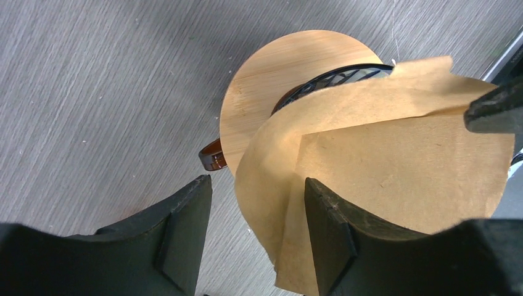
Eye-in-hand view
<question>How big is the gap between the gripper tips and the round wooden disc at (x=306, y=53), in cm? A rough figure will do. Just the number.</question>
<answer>8</answer>
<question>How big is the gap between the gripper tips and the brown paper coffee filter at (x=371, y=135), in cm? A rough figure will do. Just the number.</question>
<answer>6</answer>
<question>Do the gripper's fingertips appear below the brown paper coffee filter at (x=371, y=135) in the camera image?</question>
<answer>yes</answer>
